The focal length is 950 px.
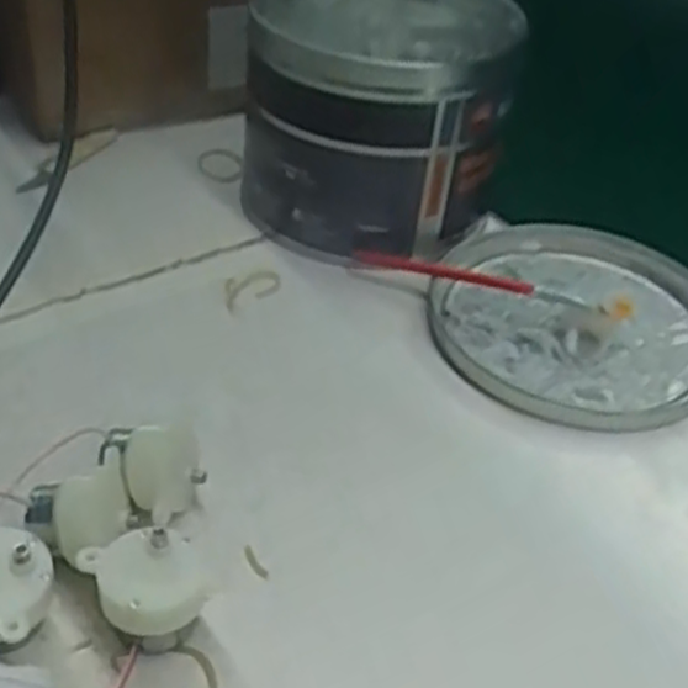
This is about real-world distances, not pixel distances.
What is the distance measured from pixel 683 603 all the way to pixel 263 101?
27.1 cm

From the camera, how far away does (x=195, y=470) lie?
0.326m

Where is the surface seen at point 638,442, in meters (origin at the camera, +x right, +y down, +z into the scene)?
(0.115, 0.038, 0.378)

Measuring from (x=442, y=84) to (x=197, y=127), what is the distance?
174mm

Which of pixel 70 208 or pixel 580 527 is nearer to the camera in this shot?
pixel 580 527

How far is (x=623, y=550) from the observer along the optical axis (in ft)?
1.098

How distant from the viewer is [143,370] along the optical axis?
0.386 m

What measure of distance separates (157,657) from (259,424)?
0.101m

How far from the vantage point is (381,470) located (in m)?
0.349

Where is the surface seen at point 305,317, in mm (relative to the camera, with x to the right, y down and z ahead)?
(-17, -12, 418)

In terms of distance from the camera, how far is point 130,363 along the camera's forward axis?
389 mm

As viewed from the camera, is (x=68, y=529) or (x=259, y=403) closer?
(x=68, y=529)

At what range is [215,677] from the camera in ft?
0.920

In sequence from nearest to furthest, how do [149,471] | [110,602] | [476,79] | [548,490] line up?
[110,602] < [149,471] < [548,490] < [476,79]

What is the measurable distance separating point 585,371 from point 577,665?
0.145 m

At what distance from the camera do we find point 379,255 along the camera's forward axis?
444 mm

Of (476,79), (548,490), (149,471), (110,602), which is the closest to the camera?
(110,602)

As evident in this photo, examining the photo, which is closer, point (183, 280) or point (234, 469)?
point (234, 469)

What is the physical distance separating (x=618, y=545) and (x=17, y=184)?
1.088ft

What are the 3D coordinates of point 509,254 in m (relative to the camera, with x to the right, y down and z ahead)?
(0.081, -0.044, 0.472)

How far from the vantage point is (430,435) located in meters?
0.364

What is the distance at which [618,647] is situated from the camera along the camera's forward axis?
1.011 feet

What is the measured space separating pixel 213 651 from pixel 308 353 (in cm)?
14.4
